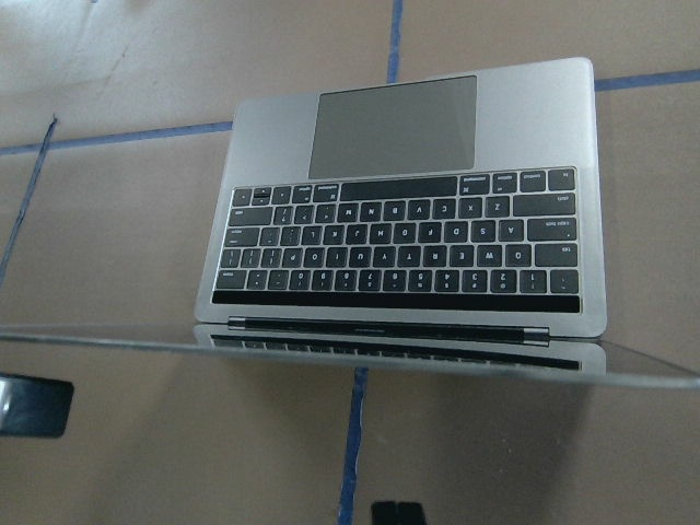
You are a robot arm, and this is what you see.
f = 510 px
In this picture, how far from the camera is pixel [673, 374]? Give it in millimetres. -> Pixel [673, 374] sits about 302 millimetres away.
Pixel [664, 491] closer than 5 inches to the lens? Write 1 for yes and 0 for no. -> 0
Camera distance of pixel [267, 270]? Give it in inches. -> Pixel [267, 270] sits about 16.1 inches away.
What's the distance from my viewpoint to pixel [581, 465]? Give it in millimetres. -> Around 301 millimetres.
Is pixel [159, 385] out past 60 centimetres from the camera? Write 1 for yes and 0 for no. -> 0
